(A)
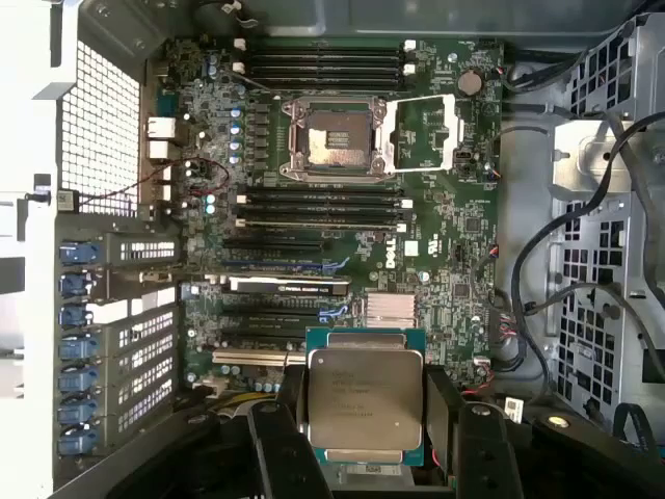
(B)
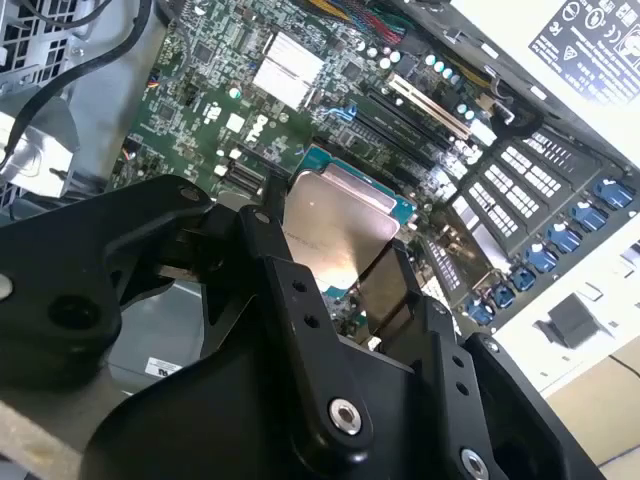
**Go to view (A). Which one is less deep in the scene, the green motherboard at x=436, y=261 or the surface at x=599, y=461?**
the surface at x=599, y=461

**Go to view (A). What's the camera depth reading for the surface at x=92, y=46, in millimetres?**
274mm

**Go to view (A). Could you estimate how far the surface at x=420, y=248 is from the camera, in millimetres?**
369mm

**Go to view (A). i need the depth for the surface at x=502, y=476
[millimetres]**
80mm

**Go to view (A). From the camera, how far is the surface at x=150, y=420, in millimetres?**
331mm

